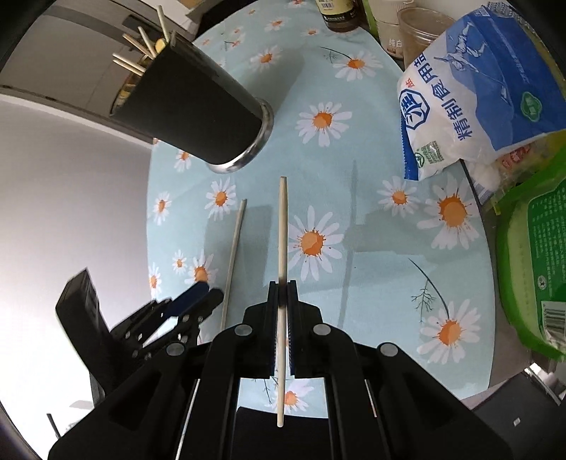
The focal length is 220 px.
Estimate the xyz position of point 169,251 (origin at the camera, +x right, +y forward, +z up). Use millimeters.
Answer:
(-174, 309, -26)

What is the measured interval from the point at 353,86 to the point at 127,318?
0.371 m

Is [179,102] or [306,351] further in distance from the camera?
[179,102]

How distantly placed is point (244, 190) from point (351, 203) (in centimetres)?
12.4

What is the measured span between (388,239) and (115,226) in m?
1.546

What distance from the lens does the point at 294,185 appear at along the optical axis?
0.712ft

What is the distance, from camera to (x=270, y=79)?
10.00 inches

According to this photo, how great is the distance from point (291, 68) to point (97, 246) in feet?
4.659

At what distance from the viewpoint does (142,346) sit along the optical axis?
6.65 inches

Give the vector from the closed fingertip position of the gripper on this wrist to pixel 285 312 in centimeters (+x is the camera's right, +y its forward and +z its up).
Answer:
(0.2, -1.3, -0.7)

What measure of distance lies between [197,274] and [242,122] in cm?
19.6

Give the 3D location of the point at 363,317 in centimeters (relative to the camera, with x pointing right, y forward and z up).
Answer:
(7.2, 17.1, -7.2)

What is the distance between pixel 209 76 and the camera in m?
0.153

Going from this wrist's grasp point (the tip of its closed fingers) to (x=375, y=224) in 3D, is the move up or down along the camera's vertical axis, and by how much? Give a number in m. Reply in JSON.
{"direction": "up", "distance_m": 0.046}

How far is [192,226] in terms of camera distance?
11.28 inches

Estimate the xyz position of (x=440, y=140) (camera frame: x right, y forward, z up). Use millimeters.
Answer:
(128, 127, 76)

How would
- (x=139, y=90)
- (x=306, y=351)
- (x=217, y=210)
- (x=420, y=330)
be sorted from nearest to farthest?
(x=306, y=351), (x=139, y=90), (x=420, y=330), (x=217, y=210)

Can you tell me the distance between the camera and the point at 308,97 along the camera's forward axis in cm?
22.1

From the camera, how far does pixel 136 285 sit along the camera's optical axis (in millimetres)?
1207

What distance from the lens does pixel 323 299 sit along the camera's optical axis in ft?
0.626

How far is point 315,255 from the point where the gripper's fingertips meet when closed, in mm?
79

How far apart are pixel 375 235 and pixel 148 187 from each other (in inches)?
16.17

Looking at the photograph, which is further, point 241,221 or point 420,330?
point 241,221

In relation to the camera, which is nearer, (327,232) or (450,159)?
(450,159)

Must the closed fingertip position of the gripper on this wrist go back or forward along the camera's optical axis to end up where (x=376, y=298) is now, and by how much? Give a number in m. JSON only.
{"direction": "forward", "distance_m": 0.039}

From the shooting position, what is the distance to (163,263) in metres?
0.314

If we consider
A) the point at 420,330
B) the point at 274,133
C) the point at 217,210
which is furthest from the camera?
the point at 217,210
